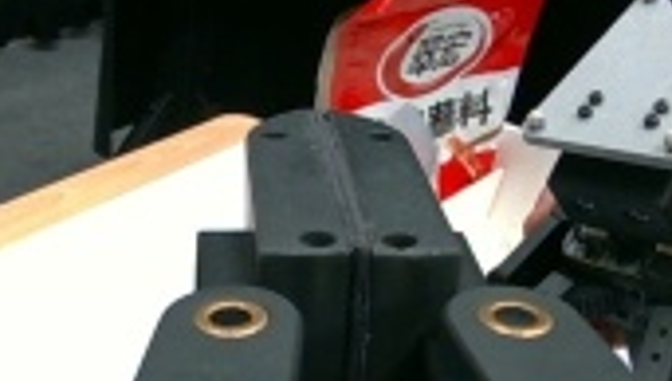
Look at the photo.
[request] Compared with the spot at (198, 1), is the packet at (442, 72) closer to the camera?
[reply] yes
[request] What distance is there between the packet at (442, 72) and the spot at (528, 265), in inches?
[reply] about 10.3 inches
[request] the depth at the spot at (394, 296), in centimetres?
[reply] about 8.8 centimetres
